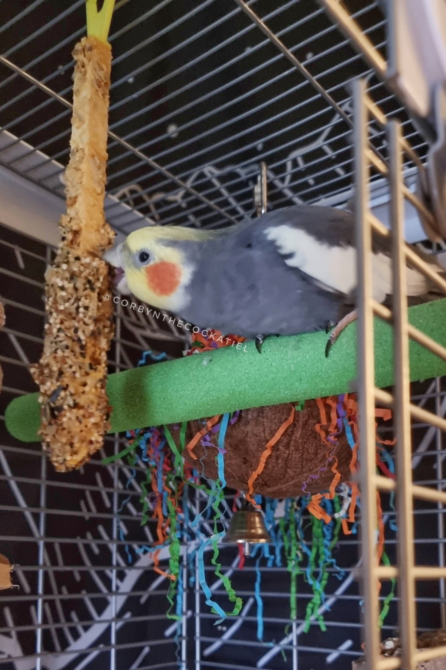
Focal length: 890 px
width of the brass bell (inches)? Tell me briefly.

About 1.2 inches across.

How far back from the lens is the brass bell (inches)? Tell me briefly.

Estimated at 21.8 inches.

